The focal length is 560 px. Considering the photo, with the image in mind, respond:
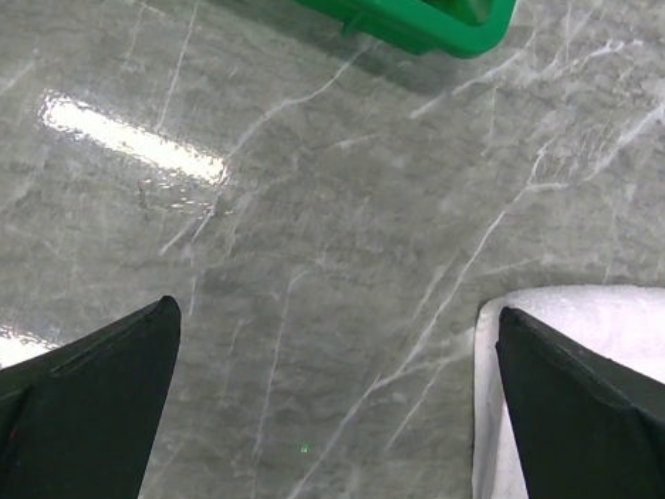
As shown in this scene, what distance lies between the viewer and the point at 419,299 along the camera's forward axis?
1.017ft

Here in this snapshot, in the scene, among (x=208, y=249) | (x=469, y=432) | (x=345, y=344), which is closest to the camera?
(x=208, y=249)

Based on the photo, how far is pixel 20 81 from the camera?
25.5cm

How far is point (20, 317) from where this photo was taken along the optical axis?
0.260 m

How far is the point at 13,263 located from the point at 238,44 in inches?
5.81

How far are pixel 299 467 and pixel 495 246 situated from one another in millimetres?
165

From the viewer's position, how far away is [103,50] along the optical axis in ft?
0.864

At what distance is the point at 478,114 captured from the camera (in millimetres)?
314

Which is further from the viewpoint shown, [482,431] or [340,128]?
[482,431]

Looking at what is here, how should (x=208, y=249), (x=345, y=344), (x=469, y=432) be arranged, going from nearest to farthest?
(x=208, y=249) → (x=345, y=344) → (x=469, y=432)

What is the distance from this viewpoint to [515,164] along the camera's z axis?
0.322m

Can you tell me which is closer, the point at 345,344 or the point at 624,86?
the point at 345,344

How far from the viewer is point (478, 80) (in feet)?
1.028

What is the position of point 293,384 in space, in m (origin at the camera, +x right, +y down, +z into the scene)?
(-0.020, 0.071, 0.294)

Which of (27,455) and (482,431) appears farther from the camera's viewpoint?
(482,431)

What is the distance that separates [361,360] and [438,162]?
117mm

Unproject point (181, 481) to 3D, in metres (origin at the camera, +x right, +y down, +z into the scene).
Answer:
(-0.076, 0.116, 0.281)

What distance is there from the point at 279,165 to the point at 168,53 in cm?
7.5

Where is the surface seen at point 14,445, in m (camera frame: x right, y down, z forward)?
(-0.046, 0.029, 0.082)

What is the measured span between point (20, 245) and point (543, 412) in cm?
23.9

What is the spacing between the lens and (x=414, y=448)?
313mm

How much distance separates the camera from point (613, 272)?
13.52 inches

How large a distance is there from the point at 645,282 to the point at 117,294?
12.49 inches
